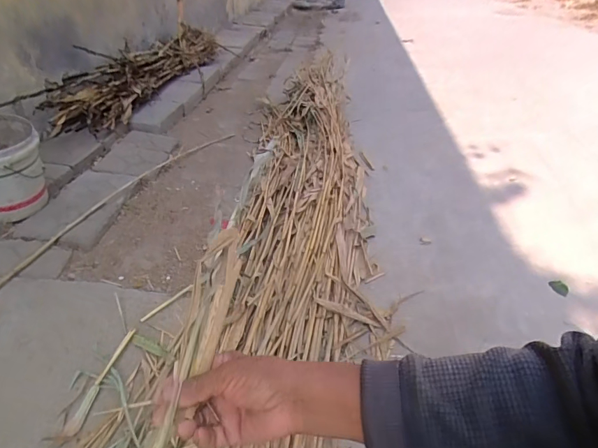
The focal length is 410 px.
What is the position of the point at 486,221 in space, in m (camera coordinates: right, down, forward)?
(0.662, -0.009, 1.521)

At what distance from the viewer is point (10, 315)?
0.99 m

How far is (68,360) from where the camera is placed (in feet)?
3.05

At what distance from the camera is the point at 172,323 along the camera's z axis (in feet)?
3.50

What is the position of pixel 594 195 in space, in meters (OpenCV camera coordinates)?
(1.129, -0.109, 1.673)

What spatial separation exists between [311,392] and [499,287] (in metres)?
1.04

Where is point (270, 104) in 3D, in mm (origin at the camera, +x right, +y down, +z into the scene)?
(-175, -727, 2509)

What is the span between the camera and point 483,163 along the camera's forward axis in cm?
191.8

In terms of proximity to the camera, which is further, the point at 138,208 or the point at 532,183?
the point at 532,183

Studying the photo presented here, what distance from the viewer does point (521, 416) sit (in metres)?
0.32

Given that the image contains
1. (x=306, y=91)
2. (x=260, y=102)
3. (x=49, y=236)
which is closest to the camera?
(x=49, y=236)

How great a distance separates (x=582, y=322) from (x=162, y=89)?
2.30m

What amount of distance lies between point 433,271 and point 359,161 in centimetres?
75.5

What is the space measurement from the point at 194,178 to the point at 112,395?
42.97 inches

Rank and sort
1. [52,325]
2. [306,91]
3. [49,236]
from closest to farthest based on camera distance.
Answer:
[52,325]
[49,236]
[306,91]

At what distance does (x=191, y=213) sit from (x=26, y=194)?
56.1 cm

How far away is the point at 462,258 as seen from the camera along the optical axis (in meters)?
1.35

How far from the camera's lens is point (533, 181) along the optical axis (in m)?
1.75

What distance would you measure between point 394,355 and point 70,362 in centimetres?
77.4

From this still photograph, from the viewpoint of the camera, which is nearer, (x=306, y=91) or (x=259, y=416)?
(x=259, y=416)

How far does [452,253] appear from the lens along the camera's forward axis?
137.8 cm

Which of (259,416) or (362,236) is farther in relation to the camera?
(362,236)

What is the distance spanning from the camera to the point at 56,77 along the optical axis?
1.92m
